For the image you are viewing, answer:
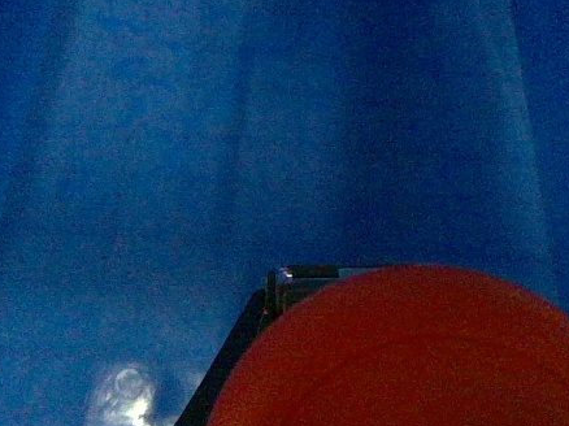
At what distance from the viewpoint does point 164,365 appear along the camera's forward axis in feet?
0.790

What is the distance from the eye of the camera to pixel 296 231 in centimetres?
27.3

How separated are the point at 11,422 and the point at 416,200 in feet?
0.713

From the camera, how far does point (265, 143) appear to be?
290 mm

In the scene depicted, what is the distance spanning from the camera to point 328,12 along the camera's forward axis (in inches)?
12.78

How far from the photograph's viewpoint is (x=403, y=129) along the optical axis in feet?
0.988

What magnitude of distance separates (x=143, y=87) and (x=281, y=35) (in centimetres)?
8.8

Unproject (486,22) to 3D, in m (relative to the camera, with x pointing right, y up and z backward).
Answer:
(0.131, 0.124, -0.332)

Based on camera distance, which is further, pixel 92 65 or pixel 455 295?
pixel 92 65

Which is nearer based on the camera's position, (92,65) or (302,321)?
(302,321)

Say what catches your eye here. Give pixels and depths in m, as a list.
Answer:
- large blue bin (203, 129): 0.289 m

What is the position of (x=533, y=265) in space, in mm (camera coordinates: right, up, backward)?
(135, -29, -282)

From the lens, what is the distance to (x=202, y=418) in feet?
0.244

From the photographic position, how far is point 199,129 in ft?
0.948

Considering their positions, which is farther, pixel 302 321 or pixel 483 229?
pixel 483 229

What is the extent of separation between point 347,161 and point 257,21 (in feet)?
0.347

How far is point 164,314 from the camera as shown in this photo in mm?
249

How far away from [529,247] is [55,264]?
24.3 cm
